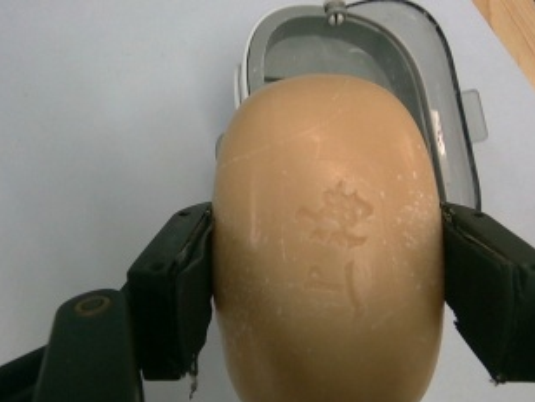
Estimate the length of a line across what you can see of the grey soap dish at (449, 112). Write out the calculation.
Actual size: about 9.7 cm
Opposite edges: (255, 24), (463, 116)
Size in pixels = sqrt((463 - 255)^2 + (116 - 24)^2) = 227 px
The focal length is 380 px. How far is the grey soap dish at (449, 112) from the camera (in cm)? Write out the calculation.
Distance = focal length * actual size / size in pixels = 380 * 9.7 / 227 = 16.2 cm
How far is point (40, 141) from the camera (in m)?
0.182
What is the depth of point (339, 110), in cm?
7.7
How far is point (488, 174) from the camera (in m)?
0.210
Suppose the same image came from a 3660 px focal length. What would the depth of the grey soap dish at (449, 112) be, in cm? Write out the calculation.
Distance = focal length * actual size / size in pixels = 3660 * 9.7 / 227 = 156.4 cm
